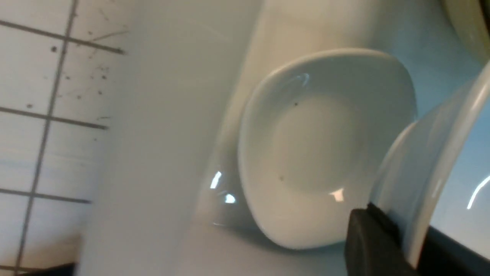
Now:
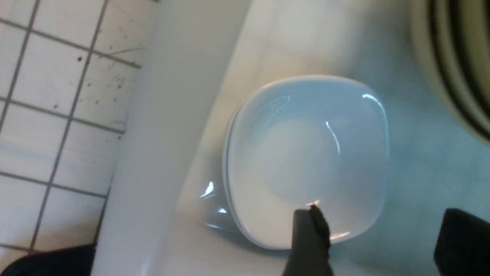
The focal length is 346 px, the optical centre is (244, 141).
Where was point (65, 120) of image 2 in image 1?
[43, 121]
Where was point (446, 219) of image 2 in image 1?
on the gripper
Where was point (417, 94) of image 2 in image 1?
[447, 62]
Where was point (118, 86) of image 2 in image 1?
[103, 77]
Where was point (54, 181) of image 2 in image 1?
[37, 191]
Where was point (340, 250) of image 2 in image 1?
hidden
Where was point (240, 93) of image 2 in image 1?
[245, 75]
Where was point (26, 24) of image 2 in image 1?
out of view
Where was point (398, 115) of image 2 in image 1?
[426, 87]
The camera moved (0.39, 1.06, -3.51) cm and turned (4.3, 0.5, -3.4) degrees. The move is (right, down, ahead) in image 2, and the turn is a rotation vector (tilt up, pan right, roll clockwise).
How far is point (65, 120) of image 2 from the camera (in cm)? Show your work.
Same point in image 1: (43, 121)
Lens distortion: small
Without the rotation = (43, 121) rotated by (-4.3, -0.5, 3.4) degrees = (40, 135)
Disparity in x = 40 - 65 = -25 px
Pixels from centre = 40 - 244 = -204 px
Depth = (focal length · move right - pixels from centre · move ahead) / disparity = (346 · 0.39 - (-204) · (-3.51)) / (-25) = (134.94 - 716.04) / (-25) = -581.1 / (-25) = 23.2 cm
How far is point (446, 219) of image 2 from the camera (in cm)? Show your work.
Same point in image 1: it moves with the camera, so can't triangulate
Depth by eye ≈ 11.9 cm
